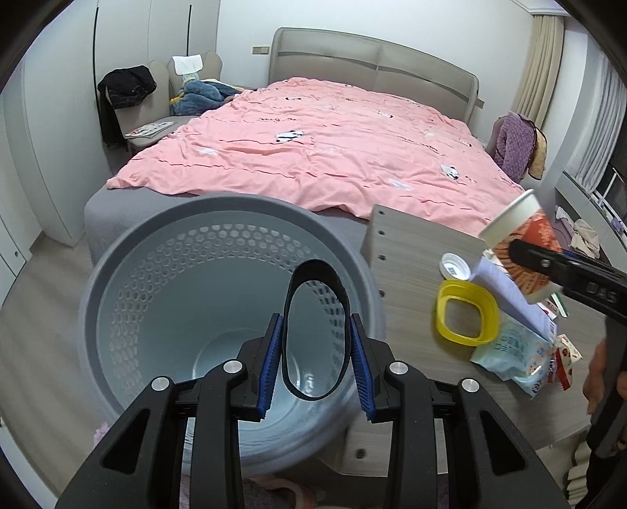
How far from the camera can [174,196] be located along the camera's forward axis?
499 mm

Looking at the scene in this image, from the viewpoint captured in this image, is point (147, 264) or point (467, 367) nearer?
point (467, 367)

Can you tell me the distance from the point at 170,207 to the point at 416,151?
846 millimetres

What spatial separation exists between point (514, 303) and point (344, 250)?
0.661 feet

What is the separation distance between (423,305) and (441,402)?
172 mm

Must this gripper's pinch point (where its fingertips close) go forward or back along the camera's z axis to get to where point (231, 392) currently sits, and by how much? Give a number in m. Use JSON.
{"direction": "back", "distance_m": 0.065}

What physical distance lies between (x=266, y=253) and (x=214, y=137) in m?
0.639

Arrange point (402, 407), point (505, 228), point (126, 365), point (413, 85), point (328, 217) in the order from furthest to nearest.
point (413, 85)
point (328, 217)
point (126, 365)
point (505, 228)
point (402, 407)

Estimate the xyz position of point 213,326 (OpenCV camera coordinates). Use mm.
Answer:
(-167, 97, 365)

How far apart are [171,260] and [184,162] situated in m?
0.464

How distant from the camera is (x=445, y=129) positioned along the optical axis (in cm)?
131.3

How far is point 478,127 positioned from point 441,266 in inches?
98.89

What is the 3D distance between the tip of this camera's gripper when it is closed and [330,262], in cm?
11.7

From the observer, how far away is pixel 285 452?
106 mm

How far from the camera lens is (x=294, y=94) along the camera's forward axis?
128.2 centimetres

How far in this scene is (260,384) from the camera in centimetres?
7.1

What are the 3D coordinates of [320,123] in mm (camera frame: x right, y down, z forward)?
(24, -573, 835)

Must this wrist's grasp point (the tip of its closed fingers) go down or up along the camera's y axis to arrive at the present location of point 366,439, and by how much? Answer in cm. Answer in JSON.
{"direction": "down", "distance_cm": 8.8}

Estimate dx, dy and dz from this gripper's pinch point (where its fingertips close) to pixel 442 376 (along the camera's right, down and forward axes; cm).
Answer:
(11.1, 6.0, 4.3)

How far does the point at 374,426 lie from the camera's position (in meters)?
0.144

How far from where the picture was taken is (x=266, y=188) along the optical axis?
0.506 m

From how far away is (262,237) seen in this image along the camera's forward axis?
0.928 feet

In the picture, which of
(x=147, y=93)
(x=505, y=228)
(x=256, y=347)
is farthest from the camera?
(x=147, y=93)

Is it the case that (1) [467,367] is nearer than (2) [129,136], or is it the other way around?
(1) [467,367]

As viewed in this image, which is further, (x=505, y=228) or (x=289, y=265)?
(x=289, y=265)

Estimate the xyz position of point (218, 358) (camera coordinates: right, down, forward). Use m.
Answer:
(-0.165, 0.157, 0.373)

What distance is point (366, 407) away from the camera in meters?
0.069
